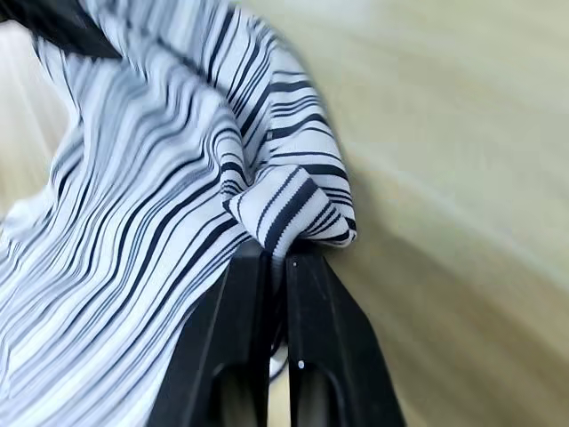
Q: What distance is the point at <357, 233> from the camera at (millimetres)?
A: Its depth is about 90 millimetres.
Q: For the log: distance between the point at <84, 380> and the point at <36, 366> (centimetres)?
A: I'd say 5.0 centimetres.
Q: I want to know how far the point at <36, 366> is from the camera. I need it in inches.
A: Looks like 5.9 inches.
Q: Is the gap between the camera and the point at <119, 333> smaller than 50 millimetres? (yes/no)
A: No.
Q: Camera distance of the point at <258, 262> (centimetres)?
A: The point at <258, 262> sits about 7.1 centimetres away.
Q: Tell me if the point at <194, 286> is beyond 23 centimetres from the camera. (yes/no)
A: No.
